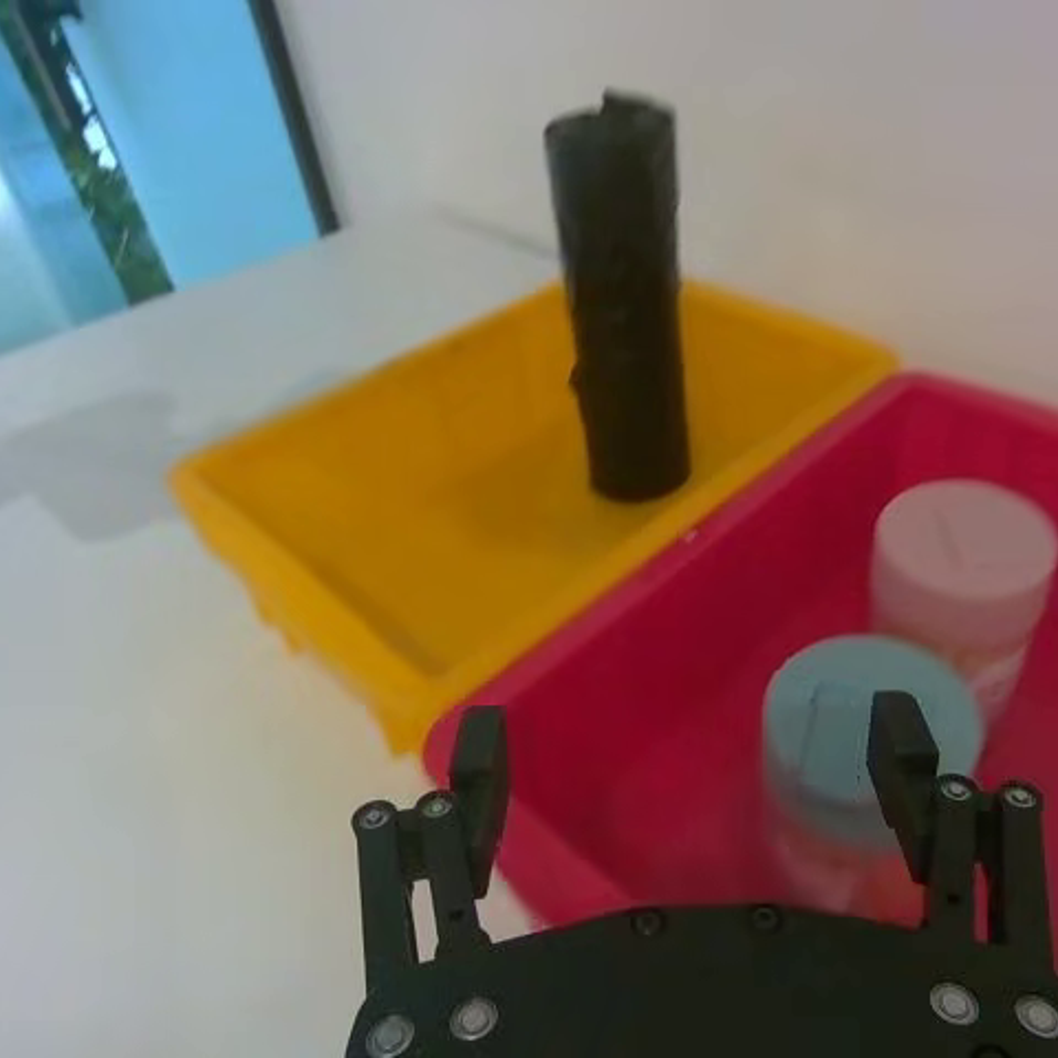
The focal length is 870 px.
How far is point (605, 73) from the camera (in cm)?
52.0
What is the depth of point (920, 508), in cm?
25.9
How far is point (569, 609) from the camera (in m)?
0.257
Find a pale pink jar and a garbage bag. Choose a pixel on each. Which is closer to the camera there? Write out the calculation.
Pale pink jar: pixel (962, 563), depth ≈ 24.1 cm
Garbage bag: pixel (622, 309), depth ≈ 33.9 cm
Comparison: 24.1 < 33.9
Closer: pale pink jar
